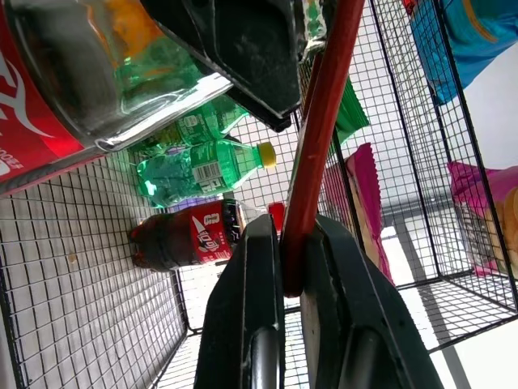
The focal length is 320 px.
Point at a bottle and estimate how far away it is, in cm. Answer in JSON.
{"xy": [213, 168], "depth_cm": 35.4}
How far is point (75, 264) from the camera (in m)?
0.222
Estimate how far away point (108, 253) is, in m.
0.270
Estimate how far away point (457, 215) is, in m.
0.409
